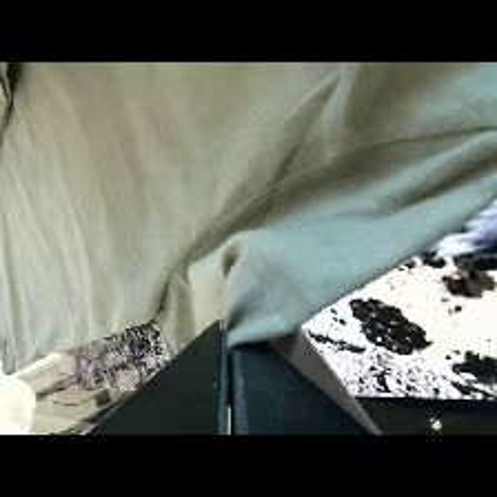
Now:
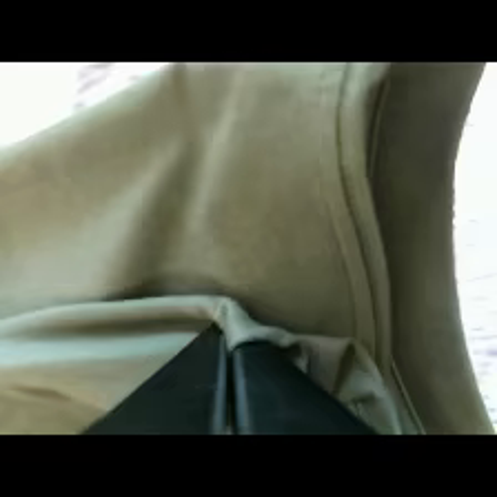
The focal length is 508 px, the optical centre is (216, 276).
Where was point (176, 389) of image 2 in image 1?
on the gripper
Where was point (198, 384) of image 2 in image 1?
on the gripper
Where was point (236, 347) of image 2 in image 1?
on the gripper
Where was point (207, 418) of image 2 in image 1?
on the gripper
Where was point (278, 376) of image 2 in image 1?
on the gripper
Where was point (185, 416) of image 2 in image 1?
on the gripper
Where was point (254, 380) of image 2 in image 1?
on the gripper
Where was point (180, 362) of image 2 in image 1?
on the gripper
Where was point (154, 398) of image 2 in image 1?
on the gripper
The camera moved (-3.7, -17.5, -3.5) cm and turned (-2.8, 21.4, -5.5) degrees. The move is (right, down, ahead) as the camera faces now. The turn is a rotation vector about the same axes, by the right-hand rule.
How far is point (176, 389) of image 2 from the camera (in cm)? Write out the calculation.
In image 1: it moves with the camera, so can't triangulate
Depth ≈ 11.5 cm
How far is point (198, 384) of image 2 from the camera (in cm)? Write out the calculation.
In image 1: it moves with the camera, so can't triangulate
Depth ≈ 11.7 cm
